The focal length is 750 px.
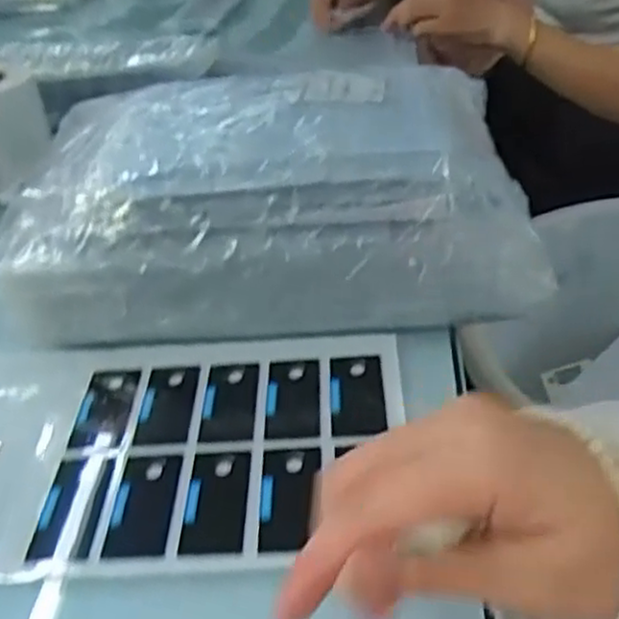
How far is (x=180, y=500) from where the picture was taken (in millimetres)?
335

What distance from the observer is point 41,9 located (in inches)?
44.07

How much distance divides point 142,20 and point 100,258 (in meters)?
1.09

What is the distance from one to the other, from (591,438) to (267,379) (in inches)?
8.18

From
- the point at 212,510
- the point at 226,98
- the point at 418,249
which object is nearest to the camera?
the point at 212,510

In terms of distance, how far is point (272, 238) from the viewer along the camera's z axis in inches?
15.21

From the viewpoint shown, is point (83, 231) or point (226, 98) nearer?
point (83, 231)

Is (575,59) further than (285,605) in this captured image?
Yes

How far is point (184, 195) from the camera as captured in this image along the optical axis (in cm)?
38.7

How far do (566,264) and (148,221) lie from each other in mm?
697

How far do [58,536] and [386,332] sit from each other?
0.20 meters

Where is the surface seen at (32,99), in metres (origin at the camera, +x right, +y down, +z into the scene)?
(-0.225, -0.171, 0.604)

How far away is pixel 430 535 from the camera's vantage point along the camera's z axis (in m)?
0.21

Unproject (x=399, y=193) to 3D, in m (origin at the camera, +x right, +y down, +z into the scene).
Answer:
(0.046, -0.059, 0.383)

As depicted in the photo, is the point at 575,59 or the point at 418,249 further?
the point at 575,59

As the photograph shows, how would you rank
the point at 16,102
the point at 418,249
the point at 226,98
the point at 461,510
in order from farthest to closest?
the point at 16,102 → the point at 226,98 → the point at 418,249 → the point at 461,510

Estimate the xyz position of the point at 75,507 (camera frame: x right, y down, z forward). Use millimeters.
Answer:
(-105, 89, 336)

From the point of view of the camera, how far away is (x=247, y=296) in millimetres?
402

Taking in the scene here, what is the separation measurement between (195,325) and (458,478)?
0.23 meters

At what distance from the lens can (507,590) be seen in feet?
0.69

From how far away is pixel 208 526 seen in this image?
0.32 metres

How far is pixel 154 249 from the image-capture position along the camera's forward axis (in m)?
0.39

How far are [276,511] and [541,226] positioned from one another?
0.69m
